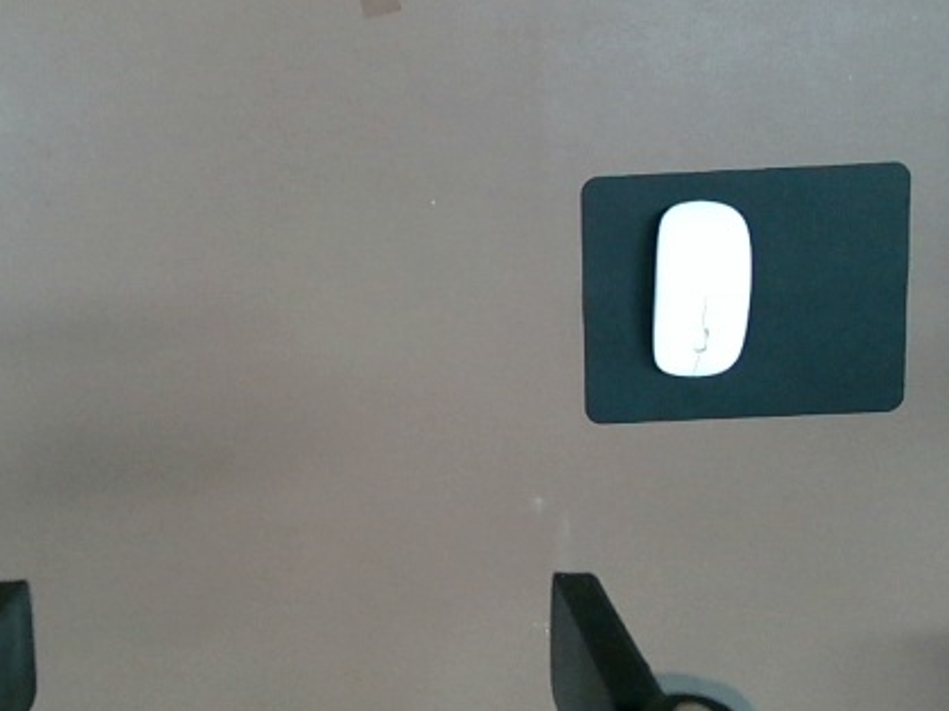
Prompt: How far are the fingers' ends from the white mouse at (x=703, y=241)?
Response: 17.7in

